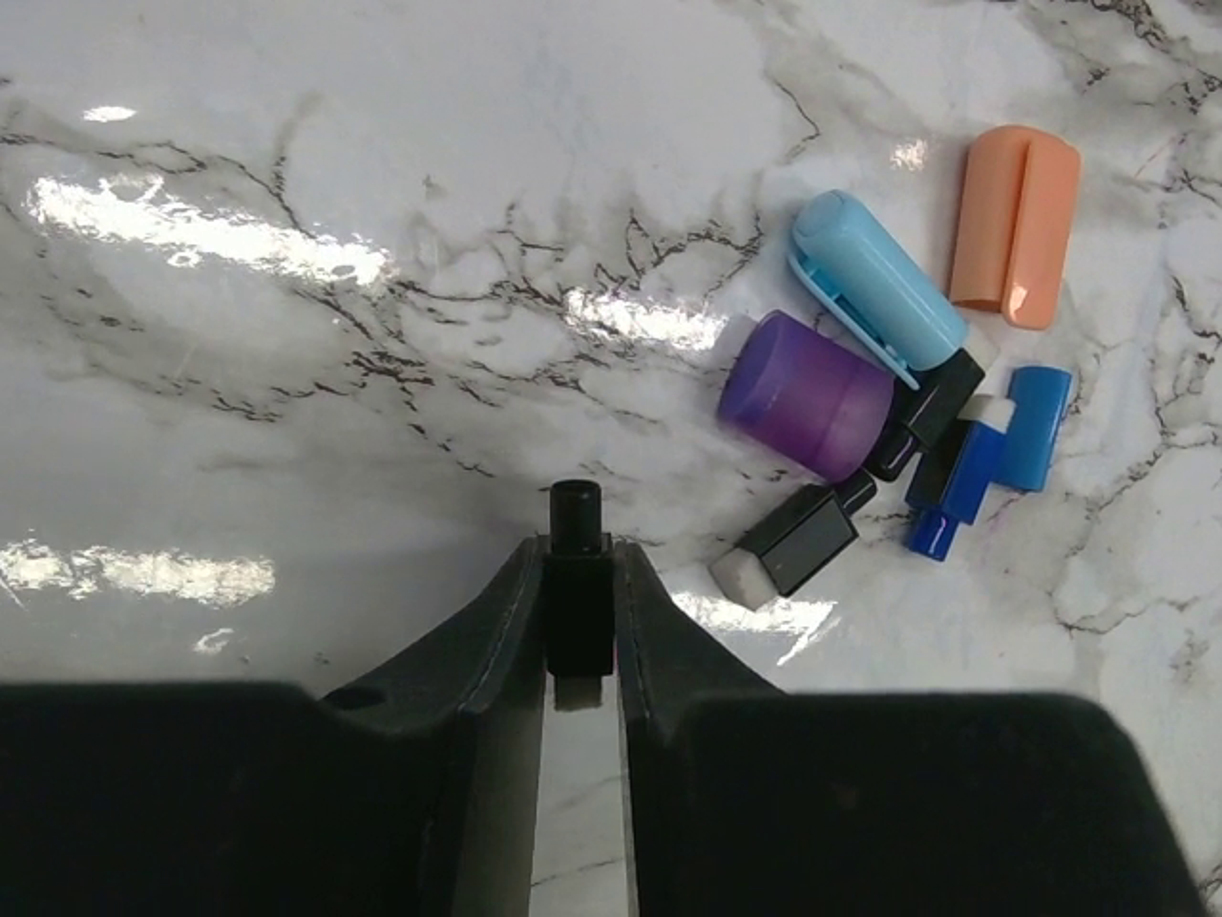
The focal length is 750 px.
the orange cap @ (1020, 186) width: 2cm
the orange cap @ (1020, 186) measured length: 4cm
the orange cap @ (1020, 186) depth estimate: 16cm
